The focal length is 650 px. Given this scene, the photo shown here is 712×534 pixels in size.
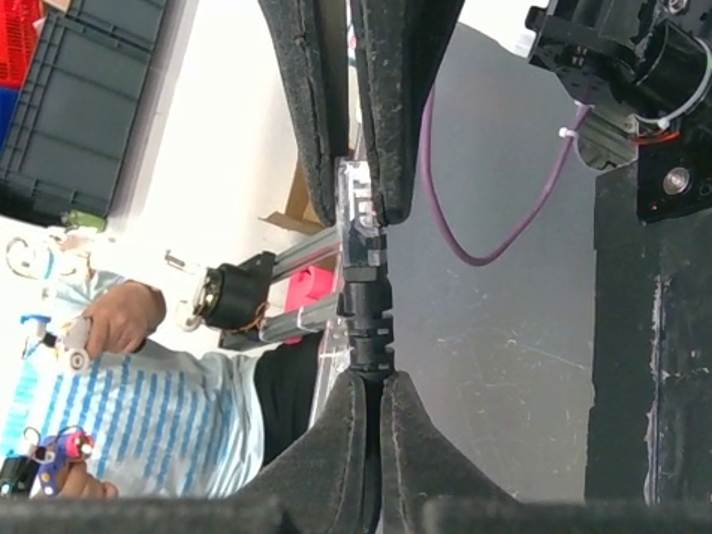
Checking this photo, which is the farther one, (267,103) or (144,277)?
(267,103)

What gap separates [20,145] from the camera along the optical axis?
190.8 cm

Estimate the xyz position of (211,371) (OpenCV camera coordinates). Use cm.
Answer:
(-25.4, 18.6, 115.2)

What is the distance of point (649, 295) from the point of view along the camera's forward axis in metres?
0.445

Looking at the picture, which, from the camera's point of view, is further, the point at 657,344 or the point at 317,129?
the point at 657,344

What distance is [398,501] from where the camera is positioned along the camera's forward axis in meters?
0.073

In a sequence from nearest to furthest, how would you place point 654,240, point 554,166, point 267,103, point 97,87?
point 654,240 → point 554,166 → point 97,87 → point 267,103

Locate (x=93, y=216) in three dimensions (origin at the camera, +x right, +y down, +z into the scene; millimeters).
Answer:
(-761, -146, 1925)

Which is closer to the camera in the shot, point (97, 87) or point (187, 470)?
point (187, 470)

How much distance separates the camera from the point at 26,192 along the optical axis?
1.895 metres

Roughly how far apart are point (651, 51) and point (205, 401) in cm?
89.3

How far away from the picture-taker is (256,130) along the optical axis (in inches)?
85.85

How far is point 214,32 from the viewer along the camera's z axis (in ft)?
7.204

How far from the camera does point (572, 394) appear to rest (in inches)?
18.91

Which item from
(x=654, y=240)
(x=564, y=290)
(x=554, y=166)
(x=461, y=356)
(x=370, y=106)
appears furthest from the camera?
(x=461, y=356)

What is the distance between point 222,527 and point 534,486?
1.643 feet

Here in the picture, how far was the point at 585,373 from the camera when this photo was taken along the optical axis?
0.475 metres

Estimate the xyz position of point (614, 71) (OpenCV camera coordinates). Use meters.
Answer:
(0.160, -0.121, 0.398)

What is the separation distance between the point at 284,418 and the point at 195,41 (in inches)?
61.22

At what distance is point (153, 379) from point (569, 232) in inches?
30.89

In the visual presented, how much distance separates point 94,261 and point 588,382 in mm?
828

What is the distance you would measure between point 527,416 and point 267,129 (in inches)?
72.04

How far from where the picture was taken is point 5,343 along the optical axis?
101.6 cm
